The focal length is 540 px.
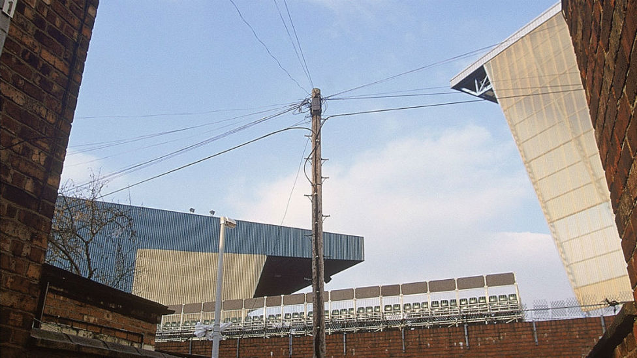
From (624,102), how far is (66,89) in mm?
3476

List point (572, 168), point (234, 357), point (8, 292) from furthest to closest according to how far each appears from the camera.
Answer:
point (572, 168) → point (234, 357) → point (8, 292)

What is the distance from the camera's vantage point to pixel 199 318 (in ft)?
86.3

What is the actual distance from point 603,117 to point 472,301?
17734 mm

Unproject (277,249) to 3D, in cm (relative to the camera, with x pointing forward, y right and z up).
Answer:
(3666, -276, -477)

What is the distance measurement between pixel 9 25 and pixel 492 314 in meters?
18.1

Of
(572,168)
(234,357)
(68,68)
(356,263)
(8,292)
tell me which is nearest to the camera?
(8,292)

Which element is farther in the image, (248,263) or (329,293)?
(248,263)

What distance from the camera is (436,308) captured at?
64.8ft

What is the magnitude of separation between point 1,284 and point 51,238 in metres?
14.4

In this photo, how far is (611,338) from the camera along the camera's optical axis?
390 centimetres

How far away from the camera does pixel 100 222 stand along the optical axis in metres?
18.5

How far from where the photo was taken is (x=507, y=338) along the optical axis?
17641 mm

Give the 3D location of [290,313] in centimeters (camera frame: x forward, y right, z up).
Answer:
(2278, -117, -568)

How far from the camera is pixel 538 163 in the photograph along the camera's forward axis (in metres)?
34.9

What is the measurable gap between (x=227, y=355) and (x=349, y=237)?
696 inches

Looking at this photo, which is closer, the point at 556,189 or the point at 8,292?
the point at 8,292

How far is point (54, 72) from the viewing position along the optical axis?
376 centimetres

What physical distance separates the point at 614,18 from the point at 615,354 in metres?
2.97

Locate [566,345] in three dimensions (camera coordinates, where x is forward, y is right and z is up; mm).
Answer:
(16844, 7696, -5192)

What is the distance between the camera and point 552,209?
112 ft

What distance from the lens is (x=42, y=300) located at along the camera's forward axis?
8586mm

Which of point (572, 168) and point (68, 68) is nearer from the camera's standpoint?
point (68, 68)
